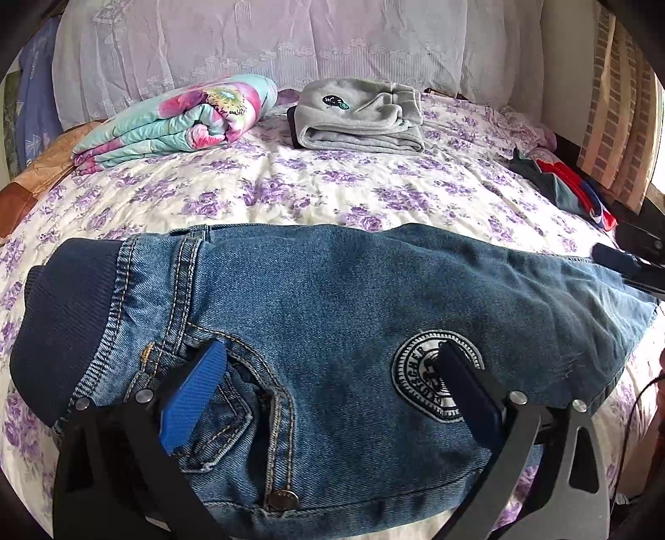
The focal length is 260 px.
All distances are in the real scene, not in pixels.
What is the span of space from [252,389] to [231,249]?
0.207 ft

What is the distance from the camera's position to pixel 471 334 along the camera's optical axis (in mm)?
112

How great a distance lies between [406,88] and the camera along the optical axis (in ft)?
1.24

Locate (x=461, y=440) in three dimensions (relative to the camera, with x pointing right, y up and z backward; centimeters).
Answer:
(5.7, -7.3, -8.3)

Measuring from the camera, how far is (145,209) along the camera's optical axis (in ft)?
0.70

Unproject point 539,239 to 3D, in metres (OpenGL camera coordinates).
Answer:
(0.265, 0.043, -0.243)

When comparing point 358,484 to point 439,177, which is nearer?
point 358,484

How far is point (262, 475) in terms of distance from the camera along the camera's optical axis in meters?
0.07

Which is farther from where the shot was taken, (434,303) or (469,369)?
(434,303)

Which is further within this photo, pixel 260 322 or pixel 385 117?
pixel 385 117

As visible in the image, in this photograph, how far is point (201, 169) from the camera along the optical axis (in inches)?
10.85

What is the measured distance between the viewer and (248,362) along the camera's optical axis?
0.10 metres

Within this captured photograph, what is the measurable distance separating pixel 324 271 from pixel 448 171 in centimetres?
34.8

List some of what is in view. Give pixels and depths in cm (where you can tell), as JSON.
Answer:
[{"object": "dark ribbed waistband", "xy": [62, 312]}, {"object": "folded grey garment", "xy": [362, 116], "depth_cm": 36.9}, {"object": "flowered bedspread", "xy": [291, 195], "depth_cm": 25.7}, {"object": "folded floral quilt", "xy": [179, 121], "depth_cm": 32.8}, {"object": "blue jeans", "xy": [333, 291], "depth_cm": 12.3}, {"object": "lace-covered headboard", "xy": [270, 42]}]

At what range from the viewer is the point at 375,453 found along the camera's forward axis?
8.2 cm

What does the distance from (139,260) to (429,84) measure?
2.835ft

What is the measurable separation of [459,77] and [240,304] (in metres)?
0.90

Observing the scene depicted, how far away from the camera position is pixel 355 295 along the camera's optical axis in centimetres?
12.3
